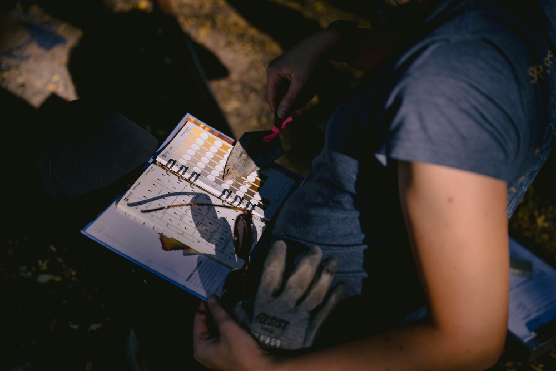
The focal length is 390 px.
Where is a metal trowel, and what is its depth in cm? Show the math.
Pixel: (254, 151)
Endpoints: (222, 177), (291, 120)
Size in the image = √((291 − 222)² + (177 − 120)²) = 89 px
Physical size ≈ 15.3 cm
Depth = focal length × physical size ÷ size in the image = 390 × 15.3 ÷ 89 = 67.0 cm
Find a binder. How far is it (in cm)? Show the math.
Pixel: (190, 227)
Endpoints: (117, 252), (275, 163)
Size in the image = √((275 − 117)² + (252 − 163)²) = 181 px
Physical size ≈ 28.9 cm
Depth = focal length × physical size ÷ size in the image = 390 × 28.9 ÷ 181 = 62.3 cm
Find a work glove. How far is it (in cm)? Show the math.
Pixel: (291, 300)
Endpoints: (258, 342), (331, 256)
Size in the image = √((331 − 258)² + (342 − 256)²) = 113 px
Physical size ≈ 14.3 cm
Depth = focal length × physical size ÷ size in the image = 390 × 14.3 ÷ 113 = 49.4 cm
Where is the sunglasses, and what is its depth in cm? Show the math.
Pixel: (238, 228)
Endpoints: (142, 210), (252, 239)
Size in the image = √((252 − 142)² + (239 − 210)²) = 114 px
Physical size ≈ 17.7 cm
Depth = focal length × physical size ÷ size in the image = 390 × 17.7 ÷ 114 = 60.6 cm
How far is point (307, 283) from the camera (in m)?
0.496
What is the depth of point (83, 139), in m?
0.659
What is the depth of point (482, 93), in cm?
36.5
